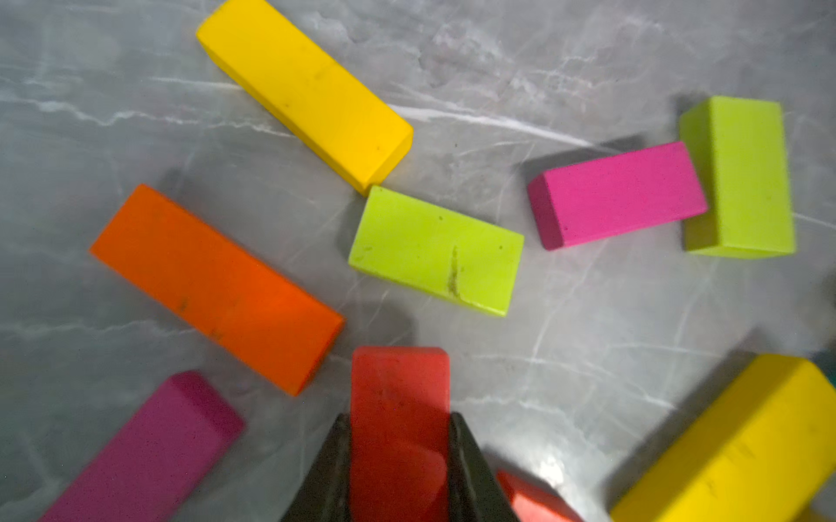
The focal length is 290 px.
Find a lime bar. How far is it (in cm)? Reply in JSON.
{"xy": [425, 247], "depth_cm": 11.1}
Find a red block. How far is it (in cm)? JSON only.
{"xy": [399, 377], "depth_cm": 8.4}
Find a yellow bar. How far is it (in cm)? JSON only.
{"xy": [262, 51], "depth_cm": 11.7}
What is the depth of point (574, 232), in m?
0.111
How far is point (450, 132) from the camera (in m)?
0.131
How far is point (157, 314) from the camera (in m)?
0.115
